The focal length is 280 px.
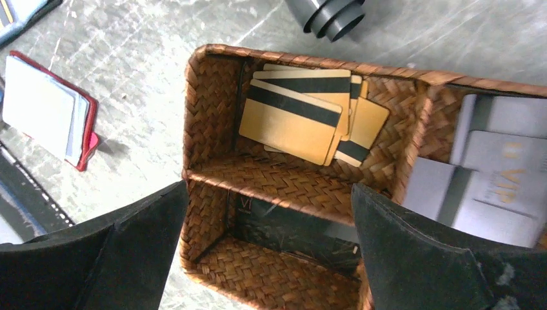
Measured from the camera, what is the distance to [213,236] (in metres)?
0.275

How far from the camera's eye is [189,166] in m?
0.214

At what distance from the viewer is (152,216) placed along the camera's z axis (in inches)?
4.28

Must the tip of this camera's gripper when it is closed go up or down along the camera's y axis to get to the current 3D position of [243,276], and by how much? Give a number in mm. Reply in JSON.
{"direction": "down", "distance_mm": 90}

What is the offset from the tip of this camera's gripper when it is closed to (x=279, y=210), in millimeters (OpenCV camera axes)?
(7, 36, 121)

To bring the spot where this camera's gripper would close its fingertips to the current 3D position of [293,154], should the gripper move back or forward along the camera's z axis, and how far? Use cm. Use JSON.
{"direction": "forward", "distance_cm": 10.6}

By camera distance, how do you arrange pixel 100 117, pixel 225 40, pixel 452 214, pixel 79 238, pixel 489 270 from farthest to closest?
1. pixel 100 117
2. pixel 225 40
3. pixel 452 214
4. pixel 79 238
5. pixel 489 270

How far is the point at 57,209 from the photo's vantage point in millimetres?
415

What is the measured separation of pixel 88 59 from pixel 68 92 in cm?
4.9

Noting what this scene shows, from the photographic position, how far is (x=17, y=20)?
0.344 meters

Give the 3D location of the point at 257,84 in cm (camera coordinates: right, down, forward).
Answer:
(-1.9, -6.2, 25.2)

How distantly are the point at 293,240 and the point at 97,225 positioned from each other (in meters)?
0.209

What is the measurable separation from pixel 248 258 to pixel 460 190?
19.3cm

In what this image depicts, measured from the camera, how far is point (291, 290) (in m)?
0.237

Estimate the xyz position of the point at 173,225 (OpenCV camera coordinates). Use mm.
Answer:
(-49, 33, 130)

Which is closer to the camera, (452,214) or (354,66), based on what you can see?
(354,66)

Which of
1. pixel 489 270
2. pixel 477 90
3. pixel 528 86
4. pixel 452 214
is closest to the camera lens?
pixel 489 270

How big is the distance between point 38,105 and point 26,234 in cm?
23.4

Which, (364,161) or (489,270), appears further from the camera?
(364,161)

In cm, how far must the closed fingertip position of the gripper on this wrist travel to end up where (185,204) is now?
4.5

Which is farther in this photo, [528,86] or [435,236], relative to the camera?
[528,86]

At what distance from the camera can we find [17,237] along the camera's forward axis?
0.463 m

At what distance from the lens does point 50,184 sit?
0.408 m

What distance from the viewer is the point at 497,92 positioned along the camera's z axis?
19.8 centimetres

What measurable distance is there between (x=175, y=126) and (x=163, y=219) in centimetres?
20.4

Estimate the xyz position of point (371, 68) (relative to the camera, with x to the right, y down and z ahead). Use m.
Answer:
(0.051, -0.047, 0.153)

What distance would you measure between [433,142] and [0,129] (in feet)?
1.894
